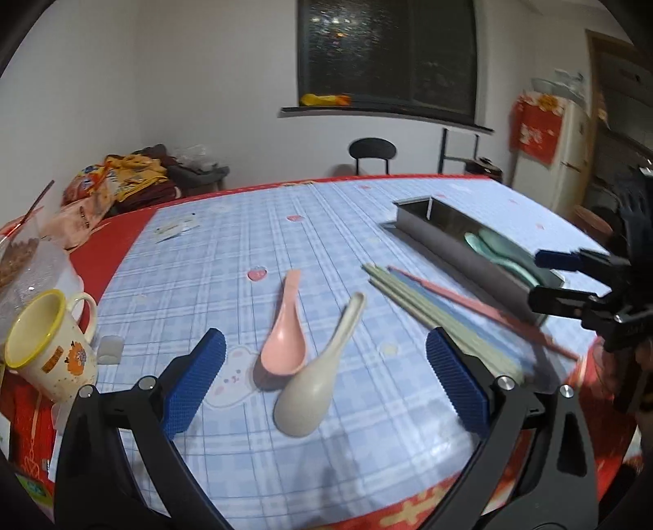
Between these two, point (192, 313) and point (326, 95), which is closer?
point (192, 313)

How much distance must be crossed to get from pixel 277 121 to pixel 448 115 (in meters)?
1.208

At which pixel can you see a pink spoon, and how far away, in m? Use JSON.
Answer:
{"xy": [284, 336], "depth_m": 0.206}

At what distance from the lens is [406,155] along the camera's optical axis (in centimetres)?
140.7

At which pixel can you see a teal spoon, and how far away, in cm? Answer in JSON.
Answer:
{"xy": [500, 248], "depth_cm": 30.3}

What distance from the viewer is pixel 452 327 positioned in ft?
0.708

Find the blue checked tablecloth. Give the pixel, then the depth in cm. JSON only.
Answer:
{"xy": [228, 252], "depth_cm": 33.6}

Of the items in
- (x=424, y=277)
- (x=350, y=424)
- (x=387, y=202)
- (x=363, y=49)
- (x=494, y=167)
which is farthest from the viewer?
(x=494, y=167)

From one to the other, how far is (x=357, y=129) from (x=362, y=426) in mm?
1393

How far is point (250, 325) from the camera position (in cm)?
22.9

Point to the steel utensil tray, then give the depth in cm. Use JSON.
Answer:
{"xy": [445, 240], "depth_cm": 30.4}

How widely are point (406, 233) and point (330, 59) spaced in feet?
4.225

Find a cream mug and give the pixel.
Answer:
(47, 346)

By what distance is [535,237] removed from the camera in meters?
0.381

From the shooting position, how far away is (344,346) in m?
0.210

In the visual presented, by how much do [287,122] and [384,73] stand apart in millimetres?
705

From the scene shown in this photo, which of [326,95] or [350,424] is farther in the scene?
[326,95]

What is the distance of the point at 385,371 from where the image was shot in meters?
0.188

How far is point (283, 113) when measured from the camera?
3.595 feet

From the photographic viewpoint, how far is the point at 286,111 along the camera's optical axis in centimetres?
108.3

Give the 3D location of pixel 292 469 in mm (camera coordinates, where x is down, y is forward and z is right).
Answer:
(136, 122, -22)

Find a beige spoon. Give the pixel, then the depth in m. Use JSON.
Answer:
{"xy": [316, 377], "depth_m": 0.168}

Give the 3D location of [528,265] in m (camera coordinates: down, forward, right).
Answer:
(0.005, 0.263, 0.277)
